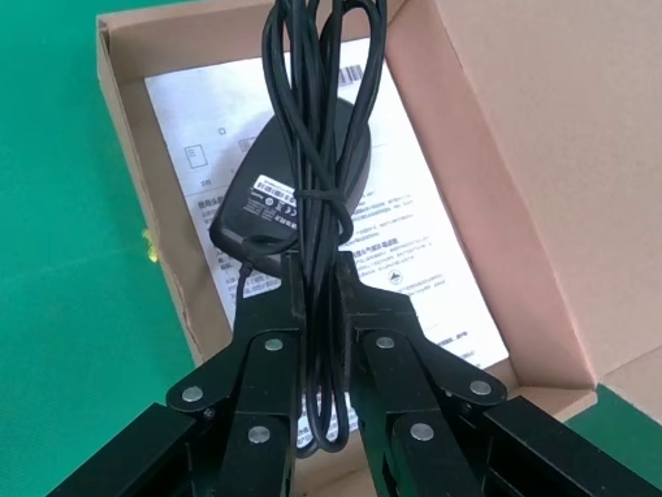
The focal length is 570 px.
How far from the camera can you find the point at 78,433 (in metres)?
0.25

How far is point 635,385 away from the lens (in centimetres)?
29.8

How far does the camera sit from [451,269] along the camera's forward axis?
0.34 m

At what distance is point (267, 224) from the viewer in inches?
11.08

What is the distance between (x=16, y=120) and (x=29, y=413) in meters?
0.14

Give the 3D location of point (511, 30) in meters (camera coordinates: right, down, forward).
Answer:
(0.098, -0.119, 0.323)

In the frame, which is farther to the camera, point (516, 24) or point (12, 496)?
point (516, 24)

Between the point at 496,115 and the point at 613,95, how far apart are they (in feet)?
0.27

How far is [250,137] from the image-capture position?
31.5 centimetres

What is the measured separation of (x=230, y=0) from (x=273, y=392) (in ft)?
0.76

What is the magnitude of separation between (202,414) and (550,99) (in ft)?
0.95

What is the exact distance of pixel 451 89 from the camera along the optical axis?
0.32 meters

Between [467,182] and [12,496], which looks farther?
[467,182]

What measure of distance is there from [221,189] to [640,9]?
10.90 inches

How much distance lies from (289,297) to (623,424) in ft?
1.02

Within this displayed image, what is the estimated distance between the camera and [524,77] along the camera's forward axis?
31.9 cm

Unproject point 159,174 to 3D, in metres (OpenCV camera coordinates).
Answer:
(-0.090, -0.038, 0.292)

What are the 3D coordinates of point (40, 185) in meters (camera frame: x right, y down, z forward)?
(-0.143, -0.031, 0.269)

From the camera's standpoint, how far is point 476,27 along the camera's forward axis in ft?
1.04

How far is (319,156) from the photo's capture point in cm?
13.5
